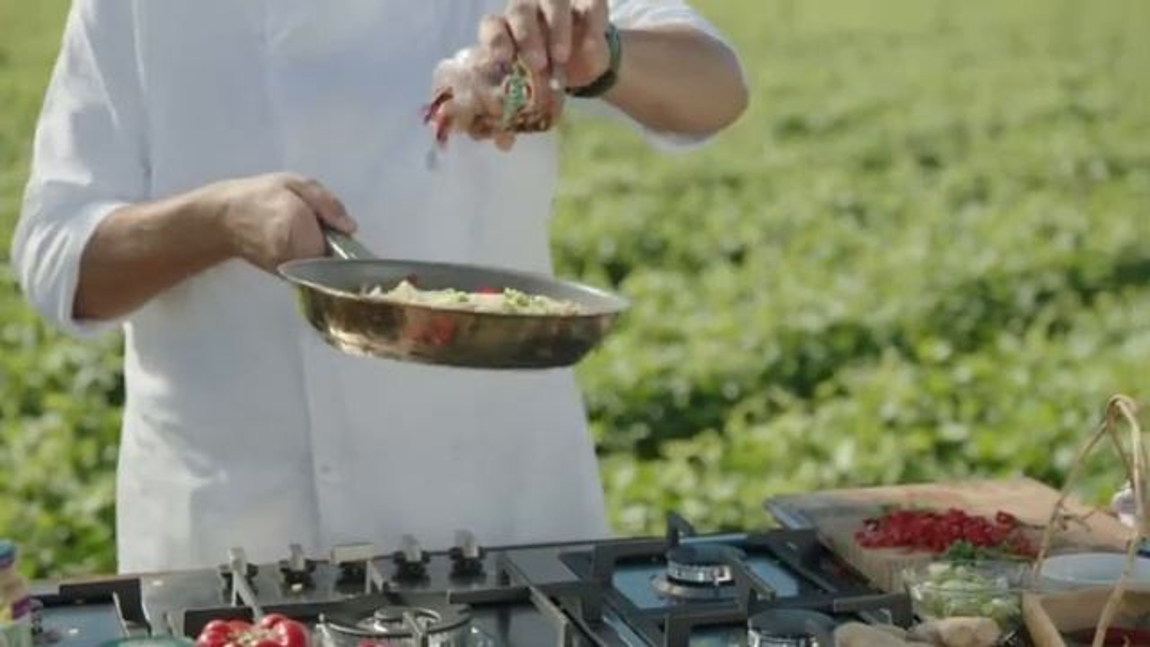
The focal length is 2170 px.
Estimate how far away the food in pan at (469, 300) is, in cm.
193.2
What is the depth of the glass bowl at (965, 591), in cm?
209.0
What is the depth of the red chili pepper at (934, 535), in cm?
232.2
